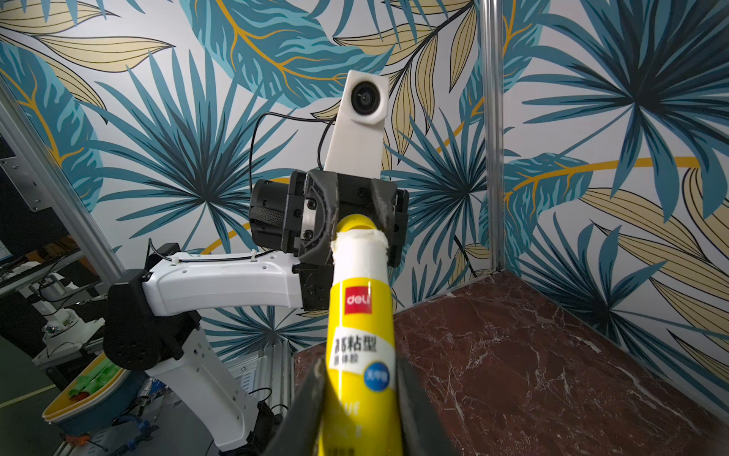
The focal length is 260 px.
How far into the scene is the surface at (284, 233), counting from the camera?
It's 0.207 metres away.
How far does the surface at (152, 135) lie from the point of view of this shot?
0.536 metres from the camera.
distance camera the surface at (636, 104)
It's 0.425 metres away.
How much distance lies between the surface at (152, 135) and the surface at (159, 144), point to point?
I get 0.020 metres.
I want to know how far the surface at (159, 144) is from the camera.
0.545 metres.
